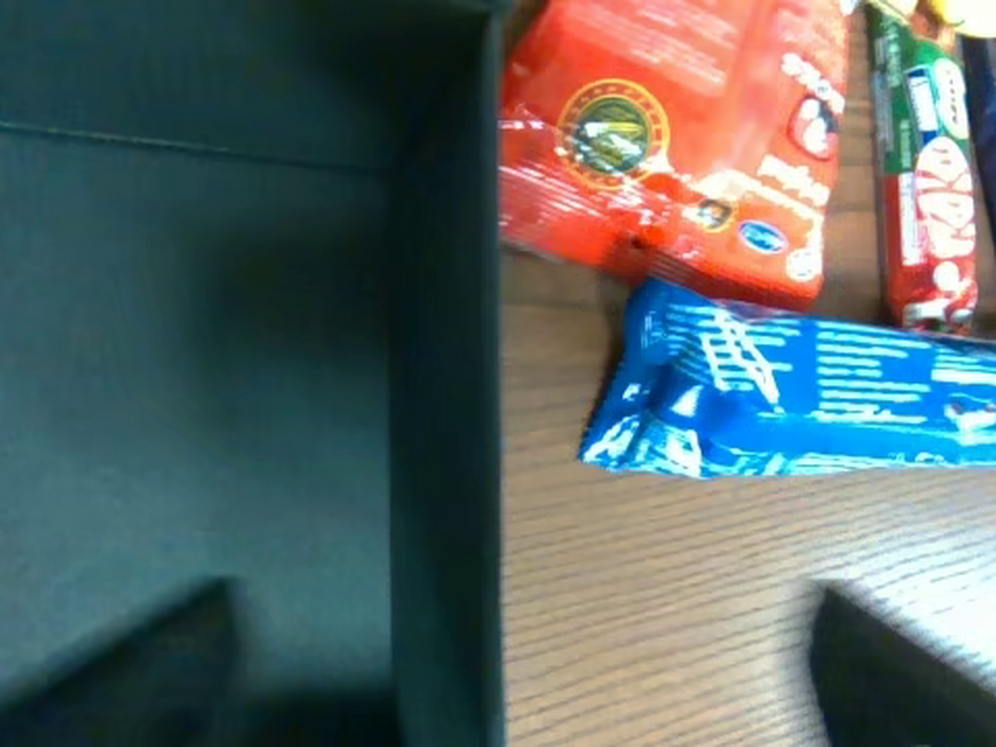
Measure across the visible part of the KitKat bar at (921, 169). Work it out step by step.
Actual size ≈ 3.0 cm
Edges: (879, 172), (970, 166)
Size in the image = √((970 − 879)² + (172 − 166)²) = 91 px
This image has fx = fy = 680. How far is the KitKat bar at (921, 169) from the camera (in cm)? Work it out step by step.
Distance = focal length × actual size ÷ size in the image = 680 × 3.0 ÷ 91 = 22.4 cm
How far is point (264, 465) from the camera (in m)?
0.158
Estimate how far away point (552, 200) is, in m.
0.180
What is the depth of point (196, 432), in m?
0.153
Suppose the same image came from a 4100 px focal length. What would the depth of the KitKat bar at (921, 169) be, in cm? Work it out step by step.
Distance = focal length × actual size ÷ size in the image = 4100 × 3.0 ÷ 91 = 135.2 cm
